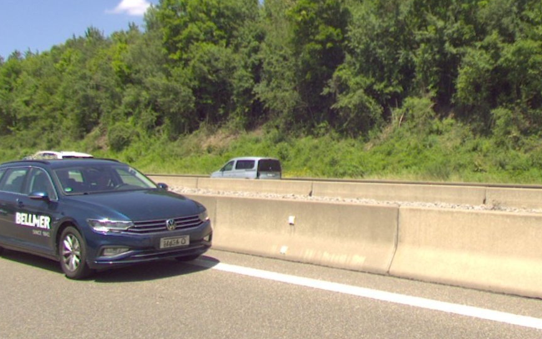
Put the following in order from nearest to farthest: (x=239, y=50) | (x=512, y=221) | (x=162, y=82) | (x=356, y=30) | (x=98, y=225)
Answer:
(x=512, y=221), (x=98, y=225), (x=356, y=30), (x=239, y=50), (x=162, y=82)

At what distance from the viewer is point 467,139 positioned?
3840 cm

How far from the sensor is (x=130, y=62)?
64.8m

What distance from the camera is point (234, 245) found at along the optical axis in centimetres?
935

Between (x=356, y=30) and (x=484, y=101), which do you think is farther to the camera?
(x=356, y=30)

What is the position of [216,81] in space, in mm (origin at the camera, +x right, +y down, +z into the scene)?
(-4883, -7799, 56797)

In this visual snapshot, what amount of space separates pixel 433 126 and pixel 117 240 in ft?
119

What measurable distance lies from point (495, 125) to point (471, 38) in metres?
6.48

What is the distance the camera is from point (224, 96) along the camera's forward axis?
5890 centimetres

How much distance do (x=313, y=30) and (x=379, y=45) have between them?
761 centimetres

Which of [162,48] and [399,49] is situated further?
[162,48]

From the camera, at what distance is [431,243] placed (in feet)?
23.2

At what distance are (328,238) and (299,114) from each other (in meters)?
42.7

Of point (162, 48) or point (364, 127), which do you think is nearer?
point (364, 127)

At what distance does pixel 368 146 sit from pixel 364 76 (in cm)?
509

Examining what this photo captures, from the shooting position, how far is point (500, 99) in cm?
3915

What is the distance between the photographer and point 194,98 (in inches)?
2474

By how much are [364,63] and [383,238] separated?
3926 centimetres

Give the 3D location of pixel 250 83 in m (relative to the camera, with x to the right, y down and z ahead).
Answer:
(-1.68, -7.16, 53.19)

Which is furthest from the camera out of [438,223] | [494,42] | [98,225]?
[494,42]

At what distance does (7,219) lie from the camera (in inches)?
350

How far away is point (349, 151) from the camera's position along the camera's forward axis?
4263cm

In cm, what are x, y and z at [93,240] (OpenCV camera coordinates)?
(-216, 84, 786)
